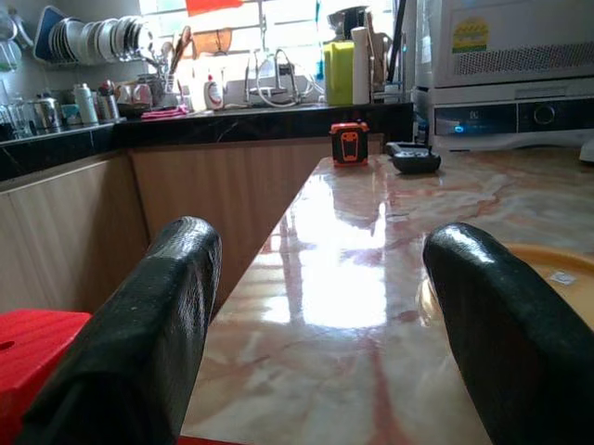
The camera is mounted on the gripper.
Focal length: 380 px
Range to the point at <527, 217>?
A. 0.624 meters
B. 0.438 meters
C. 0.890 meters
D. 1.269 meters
B. 0.438 meters
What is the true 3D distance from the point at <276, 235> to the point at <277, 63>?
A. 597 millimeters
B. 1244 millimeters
B. 1244 millimeters
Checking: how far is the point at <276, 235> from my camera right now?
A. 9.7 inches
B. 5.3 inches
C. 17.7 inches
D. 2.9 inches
C. 17.7 inches
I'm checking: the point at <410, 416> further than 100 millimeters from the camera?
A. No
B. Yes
B. Yes
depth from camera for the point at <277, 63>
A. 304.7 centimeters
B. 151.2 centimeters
B. 151.2 centimeters
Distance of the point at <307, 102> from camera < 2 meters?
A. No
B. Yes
B. Yes
